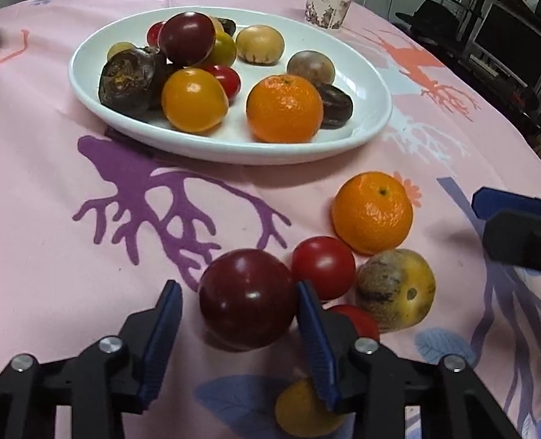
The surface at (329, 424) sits 4 in from the camera.
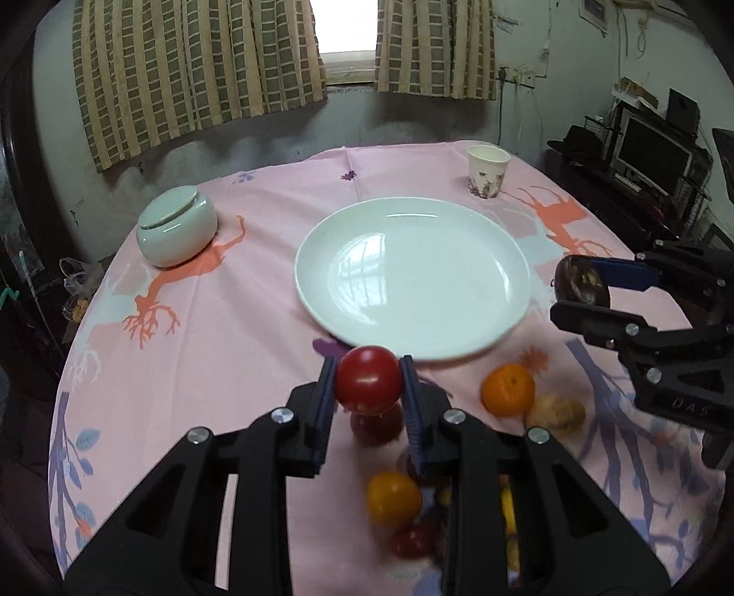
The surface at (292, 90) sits 27 in from the camera.
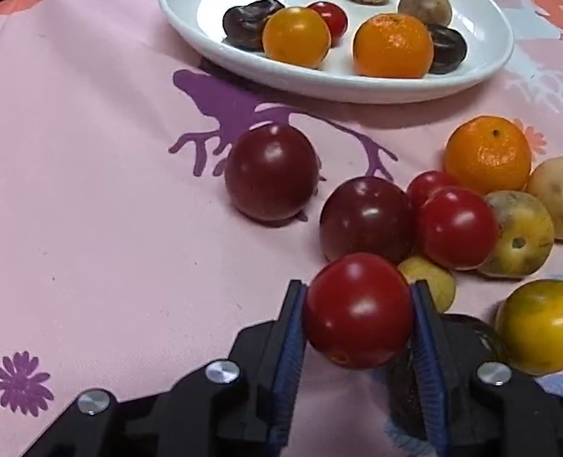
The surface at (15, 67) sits 9 in from the camera.
